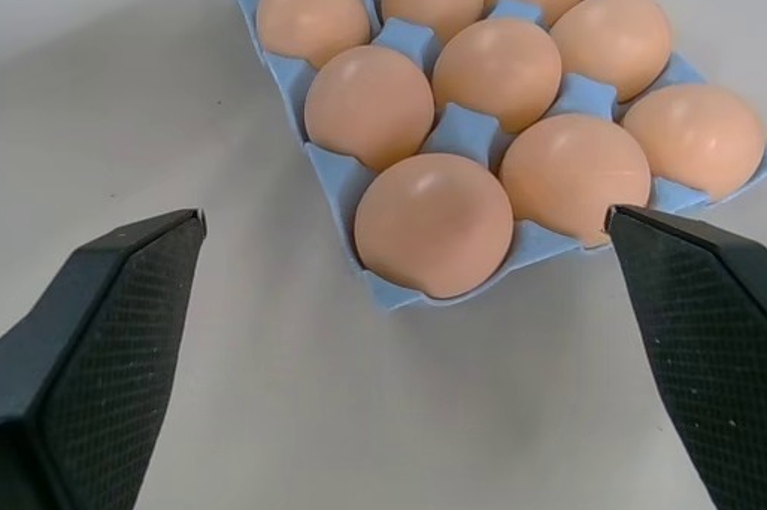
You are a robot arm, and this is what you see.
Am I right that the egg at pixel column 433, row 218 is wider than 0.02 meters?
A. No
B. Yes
B.
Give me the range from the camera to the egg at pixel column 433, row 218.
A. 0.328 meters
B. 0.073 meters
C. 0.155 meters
C.
